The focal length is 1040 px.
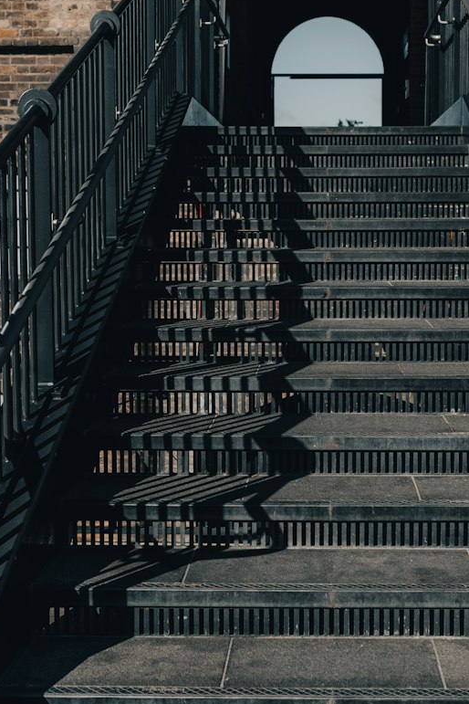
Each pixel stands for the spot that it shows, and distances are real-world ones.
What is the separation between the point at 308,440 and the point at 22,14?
6.91 metres

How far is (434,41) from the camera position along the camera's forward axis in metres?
9.13

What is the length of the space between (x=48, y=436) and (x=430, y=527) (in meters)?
1.43

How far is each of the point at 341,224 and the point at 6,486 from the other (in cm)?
283

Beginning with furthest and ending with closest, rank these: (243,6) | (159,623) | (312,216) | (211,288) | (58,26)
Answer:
(243,6)
(58,26)
(312,216)
(211,288)
(159,623)

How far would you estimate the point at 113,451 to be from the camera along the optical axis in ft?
14.1

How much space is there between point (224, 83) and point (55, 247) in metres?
6.45

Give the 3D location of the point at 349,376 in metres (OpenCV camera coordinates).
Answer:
(0.50, 0.11, 4.55)

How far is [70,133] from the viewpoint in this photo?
182 inches

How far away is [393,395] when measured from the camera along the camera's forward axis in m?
4.57

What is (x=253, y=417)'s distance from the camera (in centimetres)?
449

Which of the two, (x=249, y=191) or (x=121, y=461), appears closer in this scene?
(x=121, y=461)

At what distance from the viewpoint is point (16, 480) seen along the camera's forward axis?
367 centimetres

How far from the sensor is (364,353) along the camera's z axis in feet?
16.2

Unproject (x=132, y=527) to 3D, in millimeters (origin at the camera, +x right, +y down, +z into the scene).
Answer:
(-373, 647, 3932)

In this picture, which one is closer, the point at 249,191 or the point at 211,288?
the point at 211,288

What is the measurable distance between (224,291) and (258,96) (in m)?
16.5

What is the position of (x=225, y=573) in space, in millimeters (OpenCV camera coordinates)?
(-27, 753, 3596)

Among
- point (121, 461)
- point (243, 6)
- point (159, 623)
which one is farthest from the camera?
point (243, 6)

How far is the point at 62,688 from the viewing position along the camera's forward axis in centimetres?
313

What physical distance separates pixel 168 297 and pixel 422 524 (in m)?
1.97

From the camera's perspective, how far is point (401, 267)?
5.50m

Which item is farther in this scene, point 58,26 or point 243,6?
point 243,6
